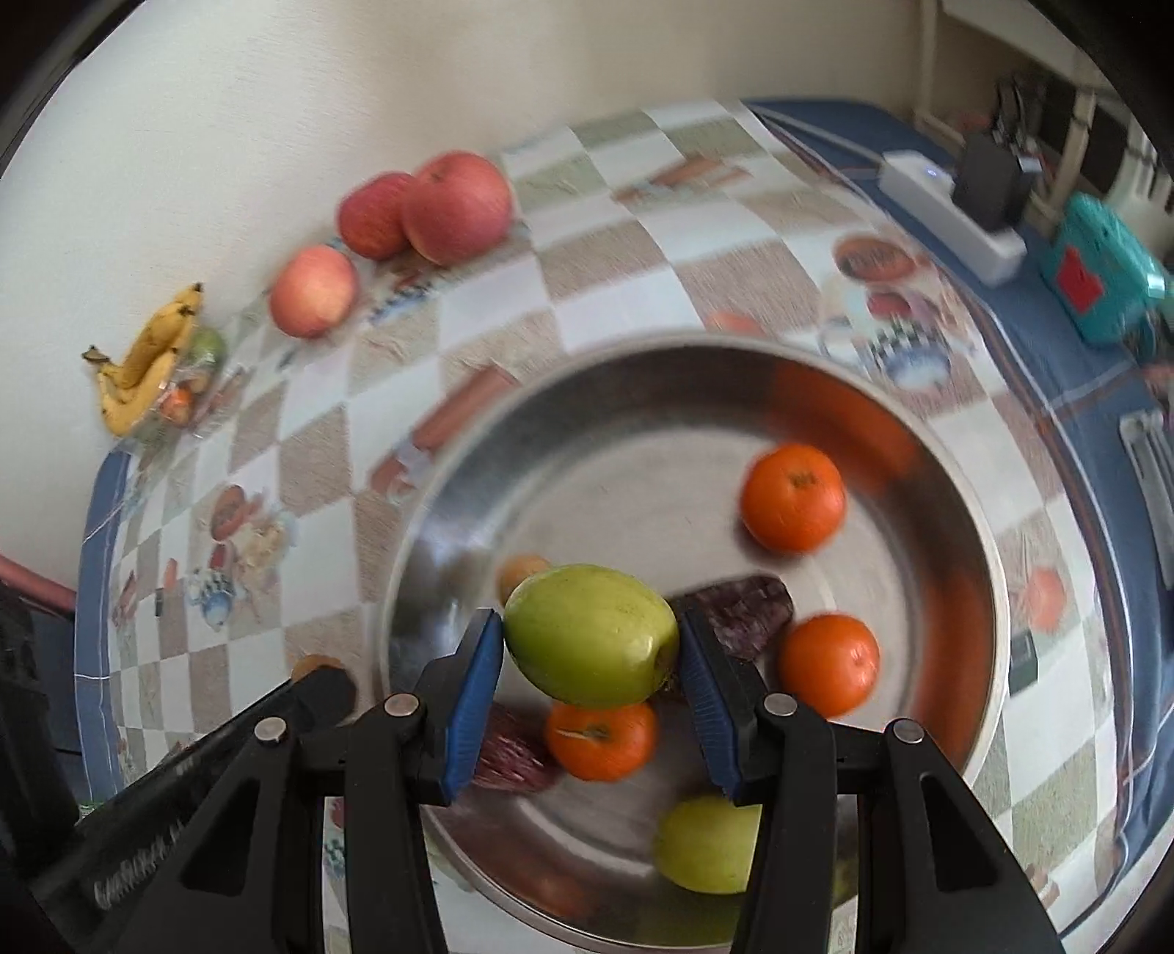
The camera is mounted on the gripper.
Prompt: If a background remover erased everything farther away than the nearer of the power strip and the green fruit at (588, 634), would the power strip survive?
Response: no

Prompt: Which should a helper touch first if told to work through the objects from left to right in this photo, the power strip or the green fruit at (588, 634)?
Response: the green fruit

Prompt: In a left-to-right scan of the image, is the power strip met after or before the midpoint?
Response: after

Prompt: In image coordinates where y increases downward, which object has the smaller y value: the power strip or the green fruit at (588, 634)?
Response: the power strip

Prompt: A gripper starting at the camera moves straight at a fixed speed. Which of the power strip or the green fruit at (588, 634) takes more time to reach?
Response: the power strip

